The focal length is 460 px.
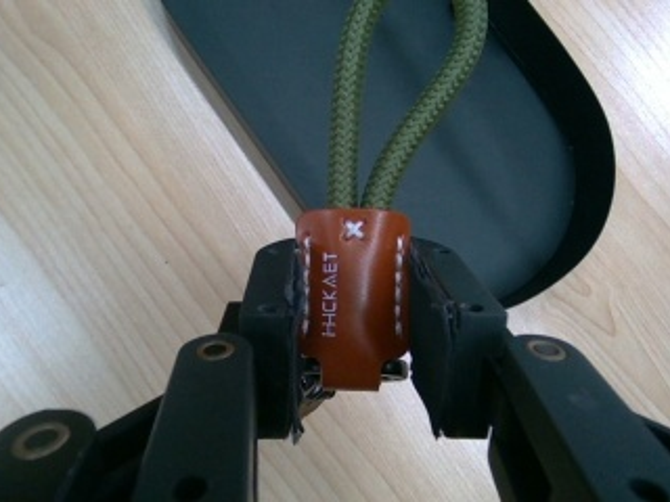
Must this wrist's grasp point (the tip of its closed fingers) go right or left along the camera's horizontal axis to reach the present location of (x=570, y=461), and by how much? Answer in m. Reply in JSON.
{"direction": "right", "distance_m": 0.023}

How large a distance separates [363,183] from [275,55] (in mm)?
87

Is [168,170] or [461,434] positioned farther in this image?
[168,170]

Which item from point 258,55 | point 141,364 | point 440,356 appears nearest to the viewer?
point 440,356

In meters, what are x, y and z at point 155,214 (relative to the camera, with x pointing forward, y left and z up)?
(0.235, 0.094, 0.019)

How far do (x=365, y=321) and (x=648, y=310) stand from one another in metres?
0.235

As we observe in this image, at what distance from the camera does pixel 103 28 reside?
0.793ft

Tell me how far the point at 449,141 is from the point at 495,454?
204 mm

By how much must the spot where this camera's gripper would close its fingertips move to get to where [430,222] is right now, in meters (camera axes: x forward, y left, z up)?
(0.135, -0.048, 0.022)

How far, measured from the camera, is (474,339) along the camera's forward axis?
0.075 meters

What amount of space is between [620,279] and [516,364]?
0.751ft

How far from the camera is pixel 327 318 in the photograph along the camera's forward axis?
0.091m

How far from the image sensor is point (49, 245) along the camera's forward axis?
228mm

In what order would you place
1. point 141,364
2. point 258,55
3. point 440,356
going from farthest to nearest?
point 258,55 → point 141,364 → point 440,356

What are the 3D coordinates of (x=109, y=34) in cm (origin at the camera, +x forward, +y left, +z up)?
(24.2, 12.3, 11.9)

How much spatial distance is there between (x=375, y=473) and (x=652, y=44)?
289 mm

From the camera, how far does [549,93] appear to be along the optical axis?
0.254 metres

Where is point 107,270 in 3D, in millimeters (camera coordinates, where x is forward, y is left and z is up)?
(230, 118, -10)

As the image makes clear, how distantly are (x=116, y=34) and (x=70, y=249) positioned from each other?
0.120 meters

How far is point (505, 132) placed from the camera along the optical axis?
25.7 centimetres

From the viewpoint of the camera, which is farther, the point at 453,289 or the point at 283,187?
the point at 283,187

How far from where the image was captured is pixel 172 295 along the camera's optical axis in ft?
0.762

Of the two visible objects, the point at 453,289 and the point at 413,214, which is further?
the point at 413,214

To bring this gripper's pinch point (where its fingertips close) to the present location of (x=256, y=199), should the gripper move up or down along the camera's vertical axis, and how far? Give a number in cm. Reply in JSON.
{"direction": "up", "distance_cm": 3.4}

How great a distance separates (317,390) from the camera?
0.305 ft

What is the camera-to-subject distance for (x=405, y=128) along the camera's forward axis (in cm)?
9.9

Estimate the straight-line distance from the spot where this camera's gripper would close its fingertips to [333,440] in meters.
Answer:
0.151
